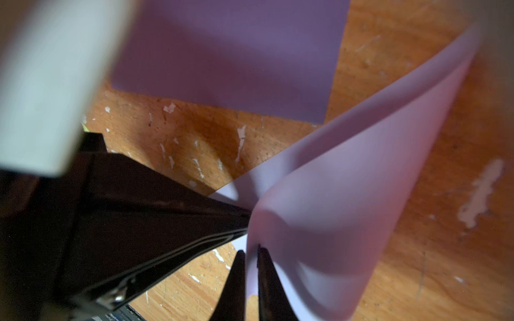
In 3D, how far are the fingertips from the lilac paper near 241,55? The distance separating the lilac paper near 241,55 from the fingertips is 9.8 cm.
